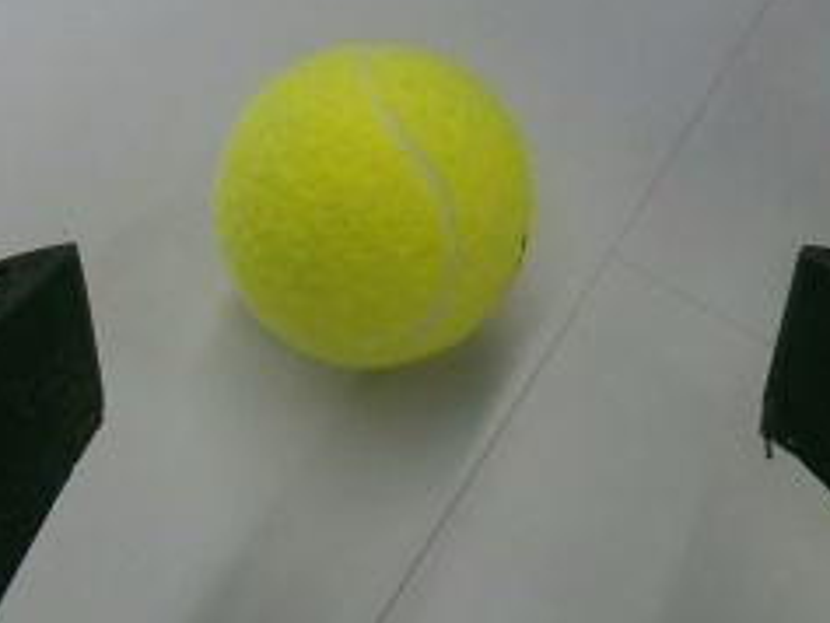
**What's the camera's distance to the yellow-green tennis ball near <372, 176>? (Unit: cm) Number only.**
13.0

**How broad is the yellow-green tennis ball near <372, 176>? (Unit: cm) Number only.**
6.0

